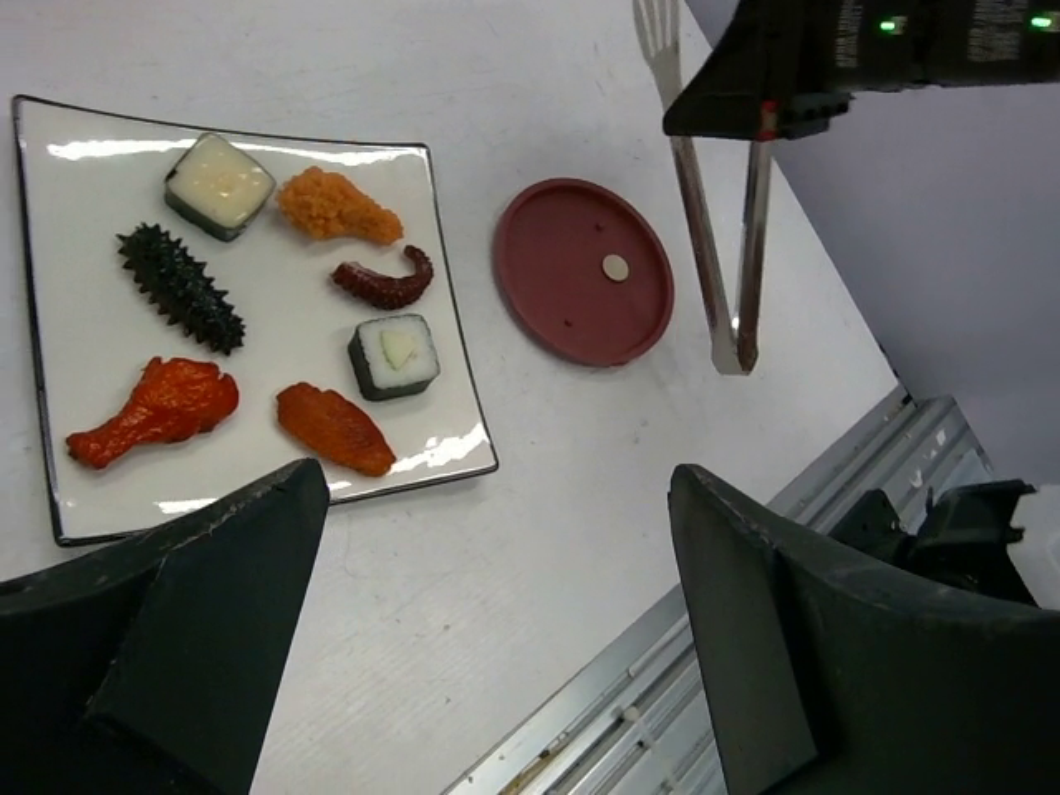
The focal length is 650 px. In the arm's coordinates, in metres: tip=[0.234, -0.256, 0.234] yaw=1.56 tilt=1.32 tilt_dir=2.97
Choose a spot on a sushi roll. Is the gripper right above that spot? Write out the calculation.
Sushi roll: pixel (391, 348)
Spot straight below the gripper: (283, 578)
Error right in the picture ≈ 0.034 m
Error up in the picture ≈ 0.120 m
Picture right, in the arm's axes = (cos(yaw), sin(yaw)) = (cos(1.56), sin(1.56)) = (0.011, 1.000)
Picture up, in the arm's axes = (-sin(yaw), cos(yaw)) = (-1.000, 0.011)
Move = error right · picture right + error up · picture up = 0.034 · (0.011, 1.000) + 0.120 · (-1.000, 0.011) = (-0.120, 0.035) m
Target = tip + move = (0.234, -0.256) + (-0.120, 0.035) = (0.114, -0.221) m
Distance to move = √((-0.120)² + 0.035²) = 0.125 m
Lined up (within 0.02 m)? 0.125 ≥ 0.02, so no
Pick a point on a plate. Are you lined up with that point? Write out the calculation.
Plate: pixel (93, 166)
Spot straight below the gripper: (283, 578)
Error right in the picture ≈ -0.126 m
Error up in the picture ≈ 0.199 m
Picture right, in the arm's axes = (cos(yaw), sin(yaw)) = (cos(1.56), sin(1.56)) = (0.011, 1.000)
Picture up, in the arm's axes = (-sin(yaw), cos(yaw)) = (-1.000, 0.011)
Move = error right · picture right + error up · picture up = -0.126 · (0.011, 1.000) + 0.199 · (-1.000, 0.011) = (-0.200, -0.124) m
Target = tip + move = (0.234, -0.256) + (-0.200, -0.124) = (0.034, -0.380) m
Distance to move = √((-0.200)² + (-0.124)²) = 0.235 m
Lined up (within 0.02 m)? 0.235 ≥ 0.02, so no
